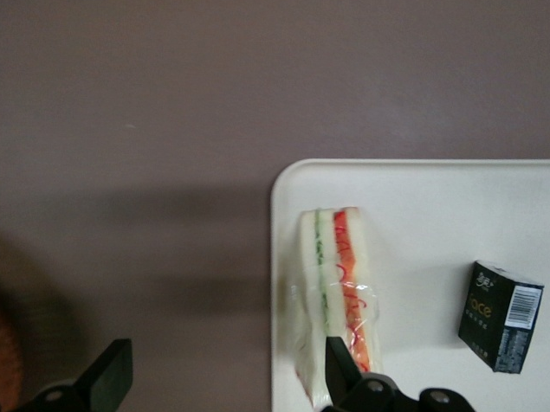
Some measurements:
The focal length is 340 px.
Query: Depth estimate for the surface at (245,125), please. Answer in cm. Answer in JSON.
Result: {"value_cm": 29.1}
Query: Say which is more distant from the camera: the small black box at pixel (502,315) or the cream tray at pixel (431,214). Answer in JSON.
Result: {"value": "cream tray"}
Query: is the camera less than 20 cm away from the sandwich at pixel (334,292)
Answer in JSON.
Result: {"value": false}
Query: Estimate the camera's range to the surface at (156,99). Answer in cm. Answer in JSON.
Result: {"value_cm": 29.1}
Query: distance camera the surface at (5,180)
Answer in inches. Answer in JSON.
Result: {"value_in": 11.9}
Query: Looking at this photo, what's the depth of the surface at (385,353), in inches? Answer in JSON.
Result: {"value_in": 12.2}
